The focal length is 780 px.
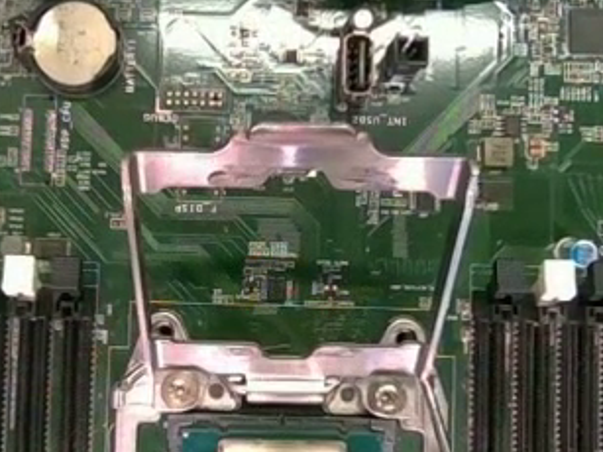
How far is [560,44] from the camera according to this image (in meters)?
0.19

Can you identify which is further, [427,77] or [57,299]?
[427,77]

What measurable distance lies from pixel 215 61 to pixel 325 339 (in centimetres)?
7.0

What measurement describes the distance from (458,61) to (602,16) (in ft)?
0.12

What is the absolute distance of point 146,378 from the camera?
17.5 cm

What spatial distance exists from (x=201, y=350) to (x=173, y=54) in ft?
0.23

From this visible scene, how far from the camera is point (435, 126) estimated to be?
0.614ft

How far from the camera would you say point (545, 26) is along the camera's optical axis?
7.51 inches

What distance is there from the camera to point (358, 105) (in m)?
0.18

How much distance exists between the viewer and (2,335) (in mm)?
172

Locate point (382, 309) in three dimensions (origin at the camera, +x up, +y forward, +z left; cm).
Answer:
(-1.9, 18.3, -1.8)

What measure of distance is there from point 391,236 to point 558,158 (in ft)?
0.14

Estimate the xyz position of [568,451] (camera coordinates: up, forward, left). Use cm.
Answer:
(-5.1, 17.9, -6.0)

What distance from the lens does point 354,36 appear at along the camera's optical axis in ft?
0.57

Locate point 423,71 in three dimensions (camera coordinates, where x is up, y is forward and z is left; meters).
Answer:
(0.037, 0.188, -0.029)

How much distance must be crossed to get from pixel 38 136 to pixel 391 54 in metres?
0.09

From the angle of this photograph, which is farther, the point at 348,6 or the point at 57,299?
the point at 348,6

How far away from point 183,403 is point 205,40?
8.5 centimetres

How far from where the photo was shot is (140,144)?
18.1 centimetres

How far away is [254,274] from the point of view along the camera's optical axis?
0.595ft
